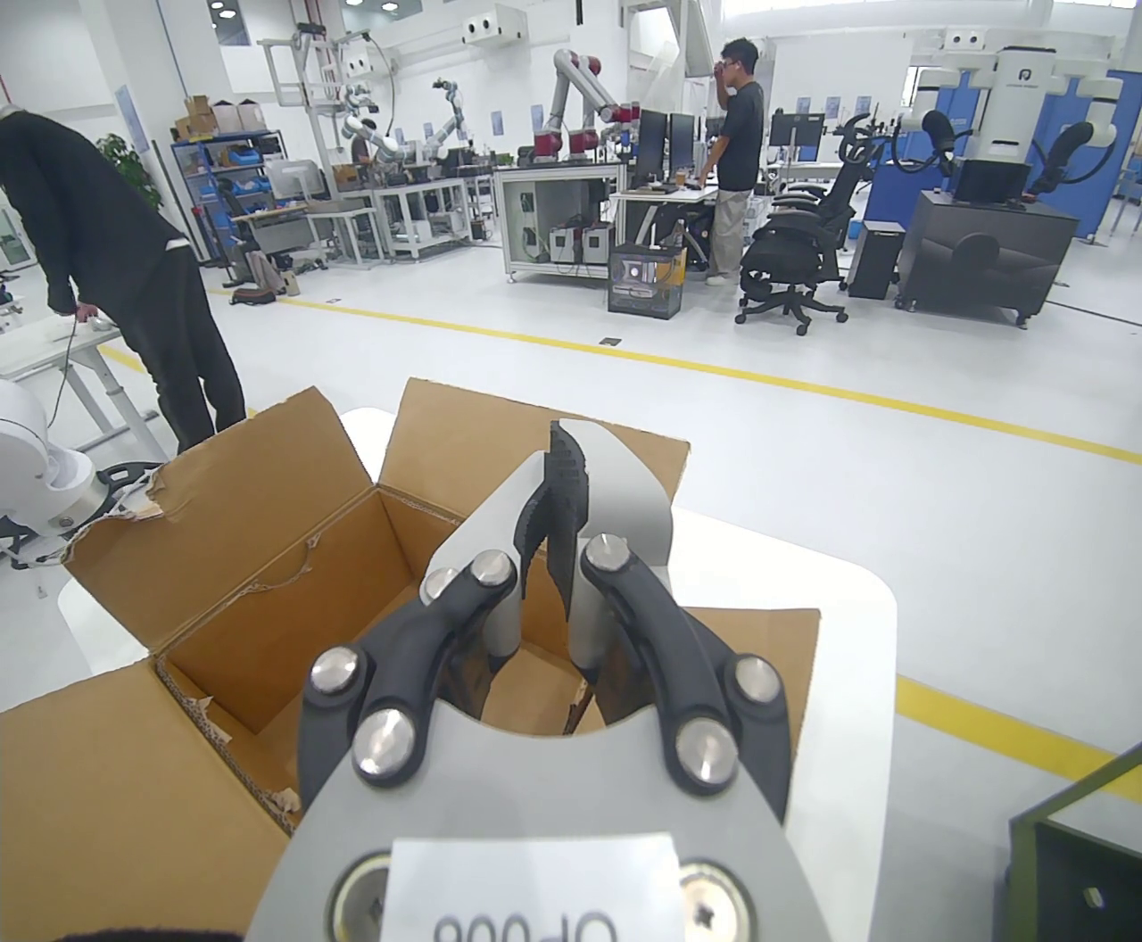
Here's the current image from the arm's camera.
Input: Can I get the width of the box seen at column 648, row 276 in feet? Digits only.
Output: 1.6
Input: Tell me the distance from the viewpoint to the box seen at column 648, row 276. I need it in feet. Digits only.
Output: 9.6
